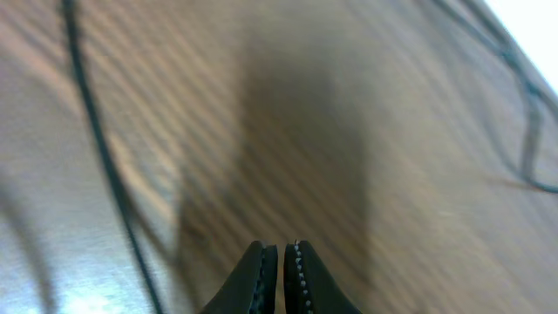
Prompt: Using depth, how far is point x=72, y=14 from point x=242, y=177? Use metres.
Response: 0.125 meters.

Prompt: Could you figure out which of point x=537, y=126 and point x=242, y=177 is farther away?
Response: Point x=537, y=126.

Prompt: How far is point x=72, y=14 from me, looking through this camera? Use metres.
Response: 0.148 meters.

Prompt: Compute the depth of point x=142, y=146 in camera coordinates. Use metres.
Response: 0.147 meters.

